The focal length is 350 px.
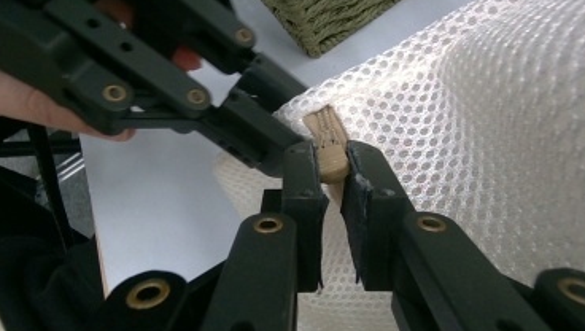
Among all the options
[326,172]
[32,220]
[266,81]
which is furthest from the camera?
[32,220]

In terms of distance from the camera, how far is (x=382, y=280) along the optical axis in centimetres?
7.8

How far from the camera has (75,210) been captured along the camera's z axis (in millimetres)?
1104

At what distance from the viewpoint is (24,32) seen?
3.57 inches

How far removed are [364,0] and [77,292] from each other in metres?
0.282

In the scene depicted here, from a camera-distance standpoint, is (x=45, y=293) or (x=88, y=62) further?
(x=45, y=293)

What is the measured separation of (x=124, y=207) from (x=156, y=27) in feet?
0.439

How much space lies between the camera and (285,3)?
0.187 meters

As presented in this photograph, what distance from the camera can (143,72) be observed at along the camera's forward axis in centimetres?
10.1

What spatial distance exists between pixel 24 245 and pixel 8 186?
3.20 inches

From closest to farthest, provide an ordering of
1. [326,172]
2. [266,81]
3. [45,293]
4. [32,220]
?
[326,172]
[266,81]
[45,293]
[32,220]

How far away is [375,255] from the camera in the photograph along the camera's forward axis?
3.00 inches

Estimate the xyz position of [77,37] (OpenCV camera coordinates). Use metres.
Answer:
(-0.060, -0.036, 0.098)

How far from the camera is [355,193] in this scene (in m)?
0.081

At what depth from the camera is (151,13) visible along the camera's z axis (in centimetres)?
12.5

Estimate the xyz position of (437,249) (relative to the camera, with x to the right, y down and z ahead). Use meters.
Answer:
(0.027, 0.015, 0.063)

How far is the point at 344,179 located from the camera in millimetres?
90

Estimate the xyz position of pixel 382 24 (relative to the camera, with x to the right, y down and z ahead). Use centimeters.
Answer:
(5.6, -8.7, 20.9)

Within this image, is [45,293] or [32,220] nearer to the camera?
[45,293]

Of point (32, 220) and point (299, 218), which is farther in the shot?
point (32, 220)

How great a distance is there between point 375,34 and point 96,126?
0.537ft

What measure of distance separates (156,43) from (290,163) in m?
0.090

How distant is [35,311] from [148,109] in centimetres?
22.6
